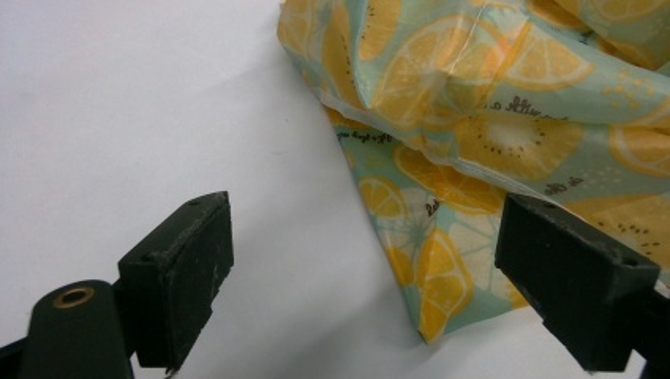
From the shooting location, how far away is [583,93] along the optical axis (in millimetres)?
106

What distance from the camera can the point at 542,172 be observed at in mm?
128

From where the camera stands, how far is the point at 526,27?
0.11m

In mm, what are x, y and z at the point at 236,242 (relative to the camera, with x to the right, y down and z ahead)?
(-45, 24, 157)

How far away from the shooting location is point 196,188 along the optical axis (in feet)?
0.56

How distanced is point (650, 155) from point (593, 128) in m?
0.02

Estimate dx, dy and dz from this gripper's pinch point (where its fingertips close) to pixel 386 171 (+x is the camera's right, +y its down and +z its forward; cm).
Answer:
(1.5, -1.6, 5.3)

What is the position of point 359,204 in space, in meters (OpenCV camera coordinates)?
(0.012, 0.007, 0.169)

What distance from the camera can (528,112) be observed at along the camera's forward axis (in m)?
0.11

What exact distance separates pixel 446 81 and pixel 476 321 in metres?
0.09

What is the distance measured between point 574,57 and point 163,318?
0.13 metres

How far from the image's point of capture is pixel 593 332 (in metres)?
0.07

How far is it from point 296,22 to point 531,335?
0.574 feet

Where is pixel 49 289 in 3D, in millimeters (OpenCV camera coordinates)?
(-120, 42, 143)

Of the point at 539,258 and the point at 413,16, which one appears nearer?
the point at 539,258

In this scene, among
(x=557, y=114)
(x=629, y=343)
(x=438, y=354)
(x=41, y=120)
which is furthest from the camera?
(x=41, y=120)

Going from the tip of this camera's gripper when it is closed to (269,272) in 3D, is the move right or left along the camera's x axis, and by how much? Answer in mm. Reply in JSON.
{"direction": "left", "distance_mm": 38}

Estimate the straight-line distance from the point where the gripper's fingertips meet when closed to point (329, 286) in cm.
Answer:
5.1

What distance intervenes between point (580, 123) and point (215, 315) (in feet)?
0.50

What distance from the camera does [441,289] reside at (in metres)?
0.13

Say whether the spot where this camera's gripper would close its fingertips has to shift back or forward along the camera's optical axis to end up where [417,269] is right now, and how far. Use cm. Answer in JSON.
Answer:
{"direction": "forward", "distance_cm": 2.4}

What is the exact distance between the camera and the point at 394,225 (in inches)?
6.02

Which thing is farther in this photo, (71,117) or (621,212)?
(71,117)

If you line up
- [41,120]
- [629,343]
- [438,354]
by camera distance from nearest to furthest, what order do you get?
[629,343]
[438,354]
[41,120]

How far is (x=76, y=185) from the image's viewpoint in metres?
0.17

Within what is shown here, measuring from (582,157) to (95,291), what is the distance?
14.6cm

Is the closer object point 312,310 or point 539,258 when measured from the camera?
point 539,258
